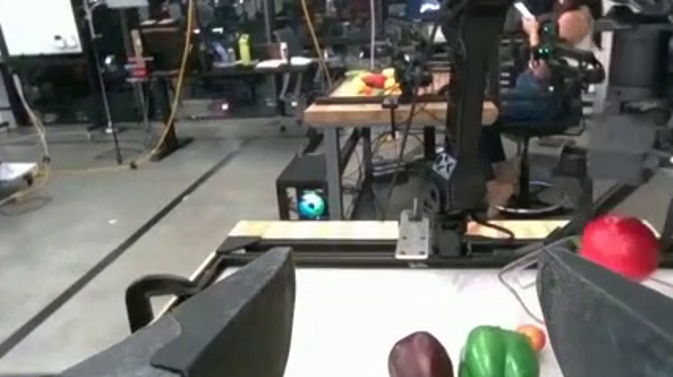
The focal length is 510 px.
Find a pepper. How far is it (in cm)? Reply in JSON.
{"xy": [500, 368], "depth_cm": 49.1}
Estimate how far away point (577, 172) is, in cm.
49.2
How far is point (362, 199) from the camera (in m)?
2.709
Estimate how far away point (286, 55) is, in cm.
375.0
